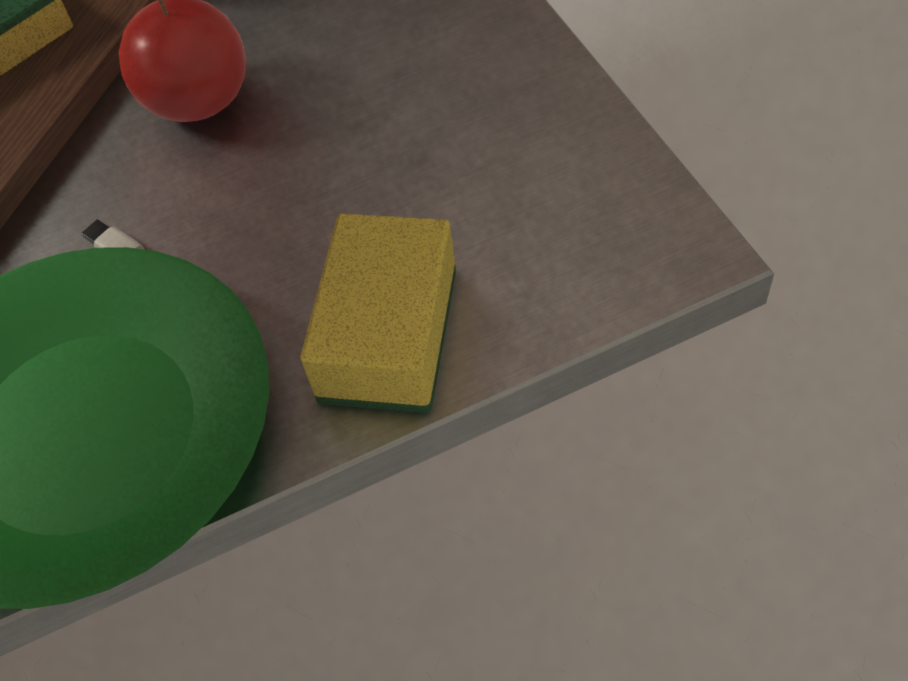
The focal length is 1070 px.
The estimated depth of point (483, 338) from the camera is 527 mm.
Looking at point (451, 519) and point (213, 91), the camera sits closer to point (213, 91).
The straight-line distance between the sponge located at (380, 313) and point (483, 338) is 62 mm.
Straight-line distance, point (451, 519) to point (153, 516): 725 mm.
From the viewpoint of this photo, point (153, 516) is 478 mm away.
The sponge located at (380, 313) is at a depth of 490 mm.
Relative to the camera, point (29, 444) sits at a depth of 510 mm.
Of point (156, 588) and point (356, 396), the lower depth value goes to point (356, 396).
